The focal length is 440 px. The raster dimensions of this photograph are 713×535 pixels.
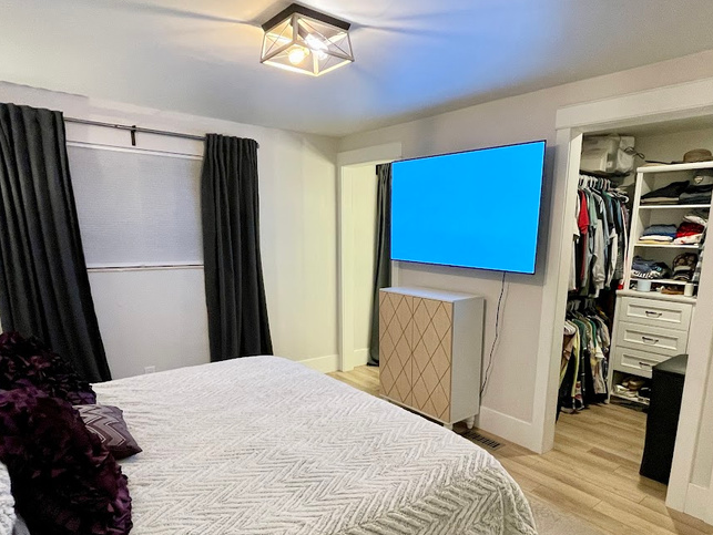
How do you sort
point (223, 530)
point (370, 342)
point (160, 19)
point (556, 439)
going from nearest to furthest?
point (223, 530) < point (160, 19) < point (556, 439) < point (370, 342)

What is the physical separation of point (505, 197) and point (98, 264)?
2882 millimetres

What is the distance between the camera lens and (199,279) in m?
3.76

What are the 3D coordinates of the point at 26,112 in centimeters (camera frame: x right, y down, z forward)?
(-199, -90, 299)

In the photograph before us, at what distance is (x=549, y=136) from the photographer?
8.92 feet

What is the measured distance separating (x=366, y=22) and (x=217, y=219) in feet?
7.03

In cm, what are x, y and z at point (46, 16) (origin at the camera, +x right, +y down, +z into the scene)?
(-125, -99, 205)

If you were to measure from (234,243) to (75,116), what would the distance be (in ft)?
4.22

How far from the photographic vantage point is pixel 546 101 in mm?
2730

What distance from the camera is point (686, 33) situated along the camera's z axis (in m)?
1.91

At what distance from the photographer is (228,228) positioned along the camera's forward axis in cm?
373

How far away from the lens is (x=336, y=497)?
3.91 feet

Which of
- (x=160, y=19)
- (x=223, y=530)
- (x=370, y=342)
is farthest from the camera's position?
(x=370, y=342)

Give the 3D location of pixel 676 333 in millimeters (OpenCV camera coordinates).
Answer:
(2550, 536, 3227)

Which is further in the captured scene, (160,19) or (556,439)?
(556,439)

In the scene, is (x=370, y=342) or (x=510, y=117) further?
(x=370, y=342)

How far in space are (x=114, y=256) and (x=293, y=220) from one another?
1506 mm

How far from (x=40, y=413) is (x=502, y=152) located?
269cm

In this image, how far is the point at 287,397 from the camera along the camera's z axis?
1.99 meters

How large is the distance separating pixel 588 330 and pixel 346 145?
2.76 m

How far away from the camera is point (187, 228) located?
368 cm

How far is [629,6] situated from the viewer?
1.72 metres

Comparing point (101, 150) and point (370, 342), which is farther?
point (370, 342)
